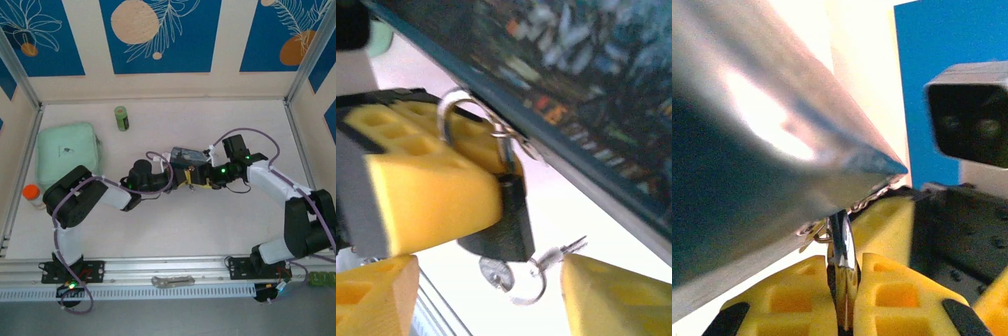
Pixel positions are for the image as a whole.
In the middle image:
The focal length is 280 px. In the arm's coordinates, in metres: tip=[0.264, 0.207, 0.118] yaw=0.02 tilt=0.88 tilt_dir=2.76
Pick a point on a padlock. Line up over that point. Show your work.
Padlock: at (505, 225)
Going straight down, the gripper lands at: (493, 264)
Gap right in the image ≈ 0.006 m
Gap up in the image ≈ 0.017 m
Image right, in the arm's axes = (cos(yaw), sin(yaw)) = (cos(0.02), sin(0.02)) = (1.000, 0.020)
Image up, in the arm's axes = (-sin(yaw), cos(yaw)) = (-0.020, 1.000)
Move = gap right × image right + gap up × image up = 0.006 × (1.000, 0.020) + 0.017 × (-0.020, 1.000) = (0.006, 0.017) m
Target = tip + move = (0.264, 0.207) + (0.006, 0.017) = (0.270, 0.224) m
Length of the move = √(0.006² + 0.017²) = 0.018 m
Lined up to begin with (within 0.02 m)? 0.018 < 0.02, so yes
